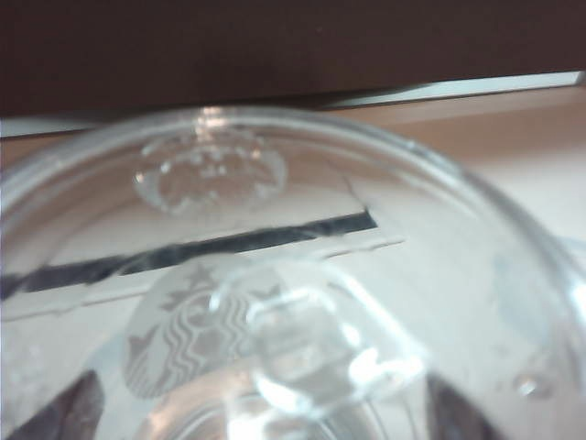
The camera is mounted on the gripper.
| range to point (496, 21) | 341 mm |
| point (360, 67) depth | 333 mm |
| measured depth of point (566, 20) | 360 mm |
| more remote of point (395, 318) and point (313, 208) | point (313, 208) |
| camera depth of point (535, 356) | 196 mm |
